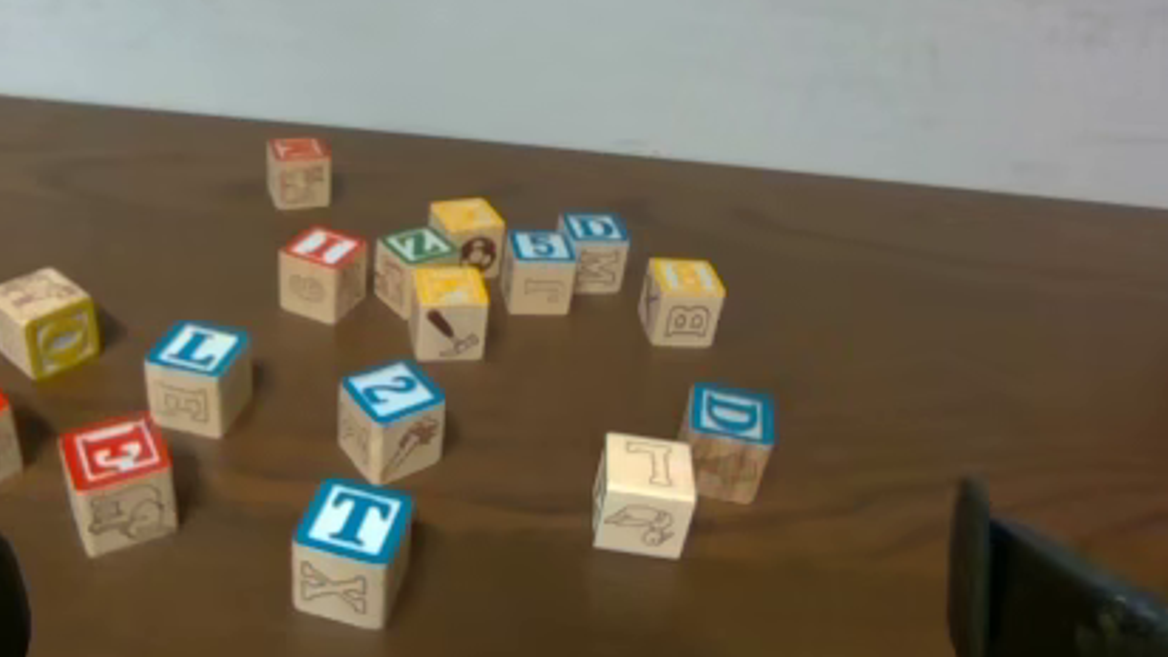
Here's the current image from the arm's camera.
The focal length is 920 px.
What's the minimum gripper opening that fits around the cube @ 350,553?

3.4 cm.

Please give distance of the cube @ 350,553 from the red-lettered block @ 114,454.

8.7 cm.

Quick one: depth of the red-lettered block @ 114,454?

29.8 cm.

